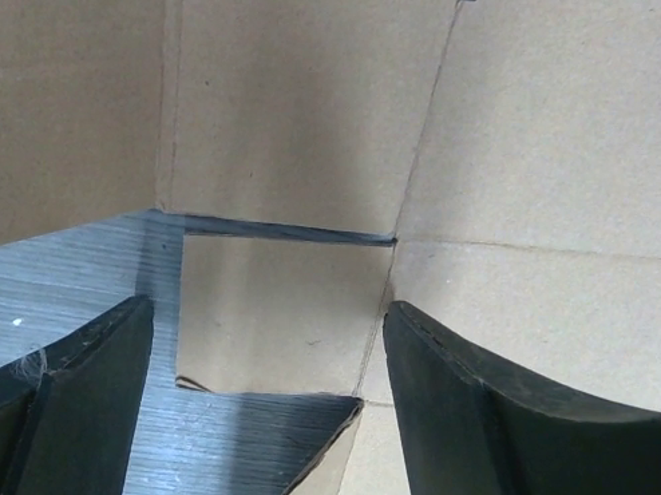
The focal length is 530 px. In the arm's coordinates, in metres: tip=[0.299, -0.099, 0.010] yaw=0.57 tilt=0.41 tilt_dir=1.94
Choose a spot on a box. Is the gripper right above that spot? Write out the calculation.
Box: at (313, 36)
Where the gripper would land: (262, 298)
Error right in the picture ≈ 0.011 m
Error up in the picture ≈ 0.071 m
Picture right, in the arm's axes = (cos(yaw), sin(yaw)) = (cos(0.57), sin(0.57)) = (0.842, 0.540)
Picture up, in the arm's axes = (-sin(yaw), cos(yaw)) = (-0.540, 0.842)
Move = error right × picture right + error up × picture up = 0.011 × (0.842, 0.540) + 0.071 × (-0.540, 0.842) = (-0.029, 0.066) m
Target = tip + move = (0.299, -0.099) + (-0.029, 0.066) = (0.270, -0.033) m
Length of the move = √((-0.029)² + 0.066²) = 0.072 m
Lined up (within 0.02 m)? 0.072 ≥ 0.02, so no
